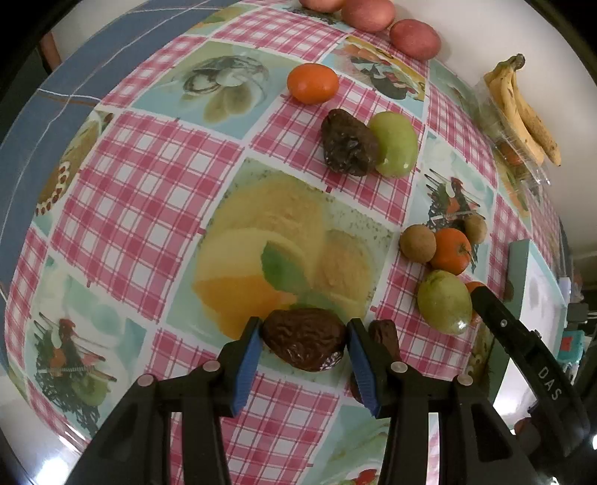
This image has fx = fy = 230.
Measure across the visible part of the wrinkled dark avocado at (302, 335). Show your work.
True size ≈ 3.2 cm
Edge pixels: (298, 369), (307, 306)
Size in pixels = √((307 - 298)² + (369 - 306)²) = 64 px
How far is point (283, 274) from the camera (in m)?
0.13
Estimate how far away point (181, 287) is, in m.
0.12
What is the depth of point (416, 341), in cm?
14.9
